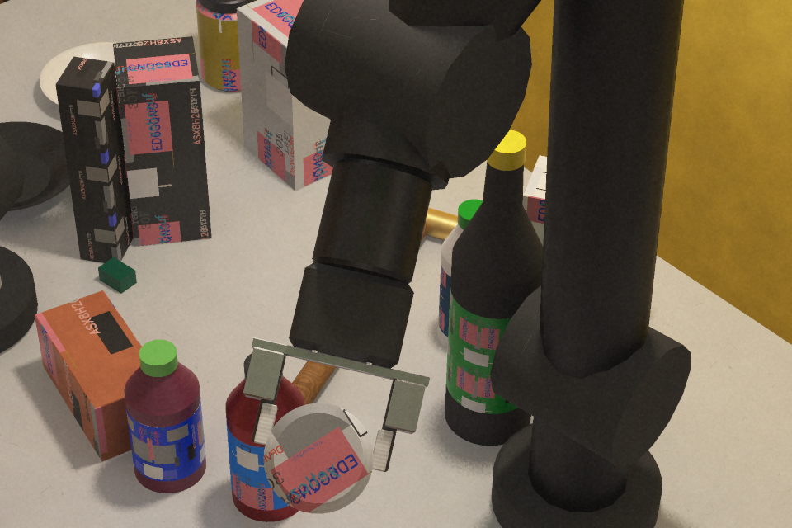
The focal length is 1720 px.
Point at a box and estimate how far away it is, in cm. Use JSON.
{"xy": [96, 158], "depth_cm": 157.4}
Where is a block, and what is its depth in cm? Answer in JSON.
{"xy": [117, 275], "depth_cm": 162.4}
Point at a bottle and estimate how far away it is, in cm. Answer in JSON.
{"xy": [489, 298], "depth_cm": 137.5}
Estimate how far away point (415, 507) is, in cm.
143.5
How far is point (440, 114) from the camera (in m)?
1.031
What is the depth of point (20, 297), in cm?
157.1
